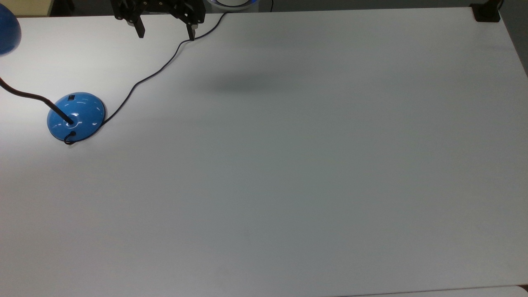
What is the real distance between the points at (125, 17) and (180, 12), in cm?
10.4
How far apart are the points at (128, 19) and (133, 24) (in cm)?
1.3
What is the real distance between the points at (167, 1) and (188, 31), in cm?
6.6
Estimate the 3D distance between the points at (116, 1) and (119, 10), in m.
0.018
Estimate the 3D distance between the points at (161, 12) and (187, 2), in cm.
5.4
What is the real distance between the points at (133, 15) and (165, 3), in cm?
7.0
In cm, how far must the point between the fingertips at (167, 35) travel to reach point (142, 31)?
4.4
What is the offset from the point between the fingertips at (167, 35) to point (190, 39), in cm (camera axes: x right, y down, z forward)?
4.4, 1.1, -1.1
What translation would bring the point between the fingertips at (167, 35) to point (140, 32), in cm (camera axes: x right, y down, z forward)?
-4.5, 0.0, -1.4
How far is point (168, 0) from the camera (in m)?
0.585
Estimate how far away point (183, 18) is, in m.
0.615
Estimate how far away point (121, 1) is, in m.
0.607
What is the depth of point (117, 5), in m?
0.600
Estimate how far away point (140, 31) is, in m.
0.654
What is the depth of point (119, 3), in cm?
59.7
